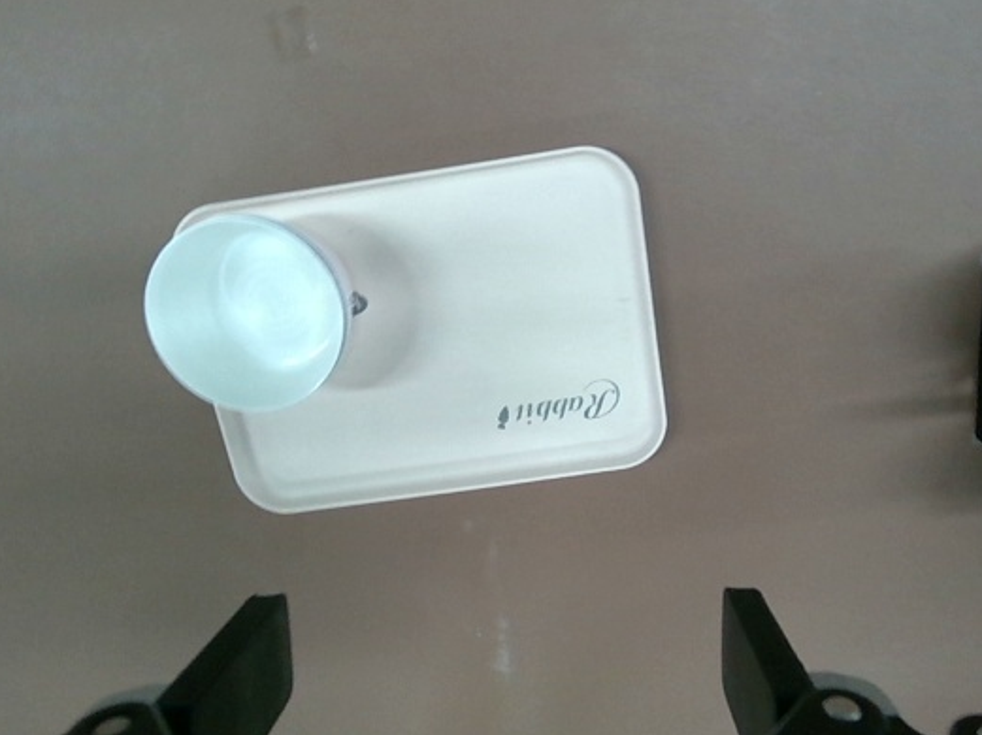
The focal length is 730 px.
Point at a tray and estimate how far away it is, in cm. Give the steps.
Position in the image: (513, 321)
Endpoints: (403, 176), (452, 490)
Apparent size = √((452 − 403)² + (490 − 176)²) = 318 px
Physical size ≈ 22.3 cm
Distance from the camera = focal length × physical size / apparent size = 730 × 22.3 / 318 = 51.2 cm
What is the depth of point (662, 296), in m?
0.49
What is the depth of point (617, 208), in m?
0.47
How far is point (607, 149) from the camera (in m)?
0.47
